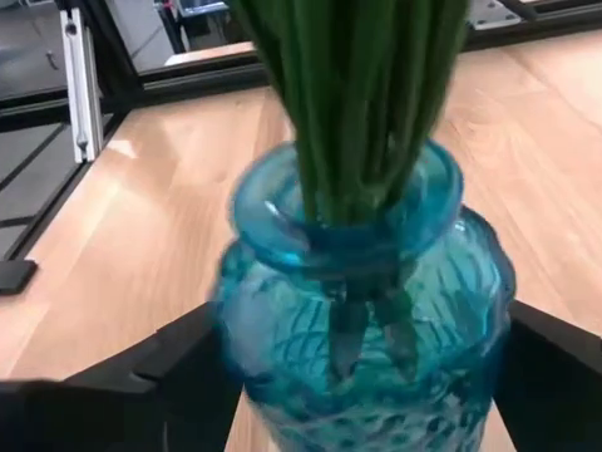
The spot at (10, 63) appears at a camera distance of 370.1 centimeters.
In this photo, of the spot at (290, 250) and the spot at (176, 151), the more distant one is the spot at (176, 151).
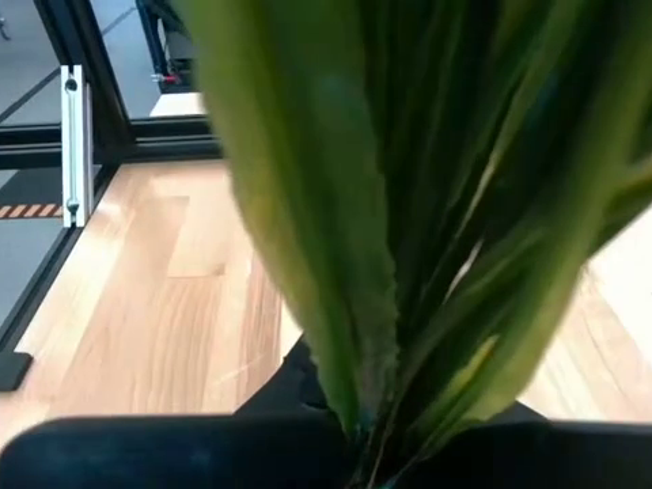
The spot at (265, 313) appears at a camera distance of 30.1 centimeters.
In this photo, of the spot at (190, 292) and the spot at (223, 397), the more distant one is the spot at (190, 292).
